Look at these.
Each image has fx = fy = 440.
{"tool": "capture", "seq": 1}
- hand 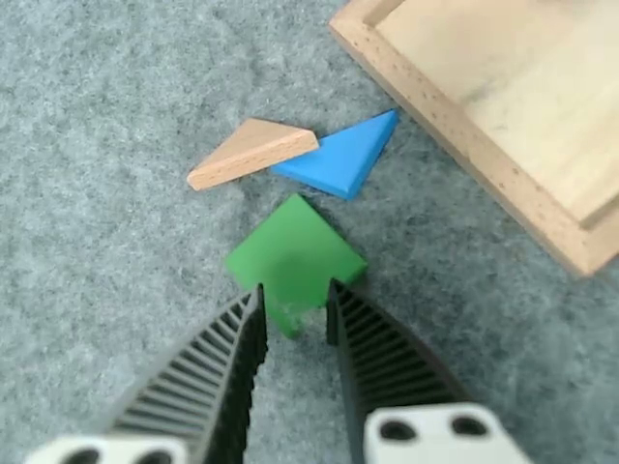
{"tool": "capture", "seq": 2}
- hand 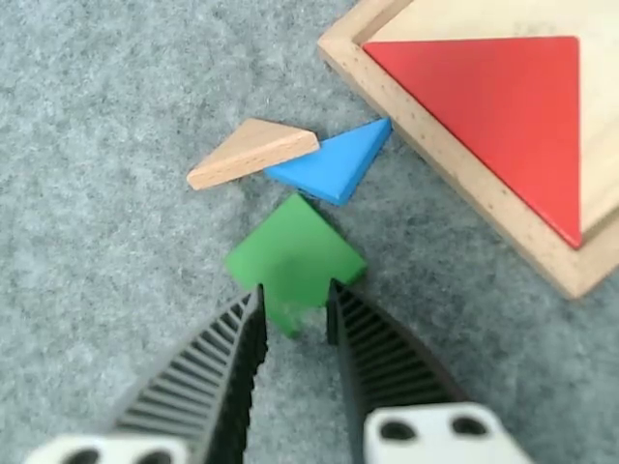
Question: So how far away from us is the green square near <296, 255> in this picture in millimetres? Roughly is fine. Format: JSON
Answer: {"result_mm": 134}

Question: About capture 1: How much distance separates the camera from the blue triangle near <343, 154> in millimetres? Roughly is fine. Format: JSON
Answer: {"result_mm": 137}

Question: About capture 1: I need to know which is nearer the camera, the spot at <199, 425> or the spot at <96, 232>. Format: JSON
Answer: {"result": "spot at <199, 425>"}

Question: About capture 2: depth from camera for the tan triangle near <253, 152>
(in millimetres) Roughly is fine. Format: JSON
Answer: {"result_mm": 136}

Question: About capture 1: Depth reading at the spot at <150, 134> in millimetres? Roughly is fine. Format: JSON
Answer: {"result_mm": 162}

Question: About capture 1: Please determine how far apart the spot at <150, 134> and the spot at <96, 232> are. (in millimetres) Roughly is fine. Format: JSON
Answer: {"result_mm": 41}

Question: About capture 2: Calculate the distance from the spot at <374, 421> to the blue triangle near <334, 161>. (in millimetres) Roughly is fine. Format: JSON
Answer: {"result_mm": 83}

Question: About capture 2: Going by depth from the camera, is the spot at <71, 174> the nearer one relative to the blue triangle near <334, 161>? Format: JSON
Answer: {"result": false}

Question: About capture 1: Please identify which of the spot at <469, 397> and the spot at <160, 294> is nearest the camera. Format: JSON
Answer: {"result": "spot at <469, 397>"}

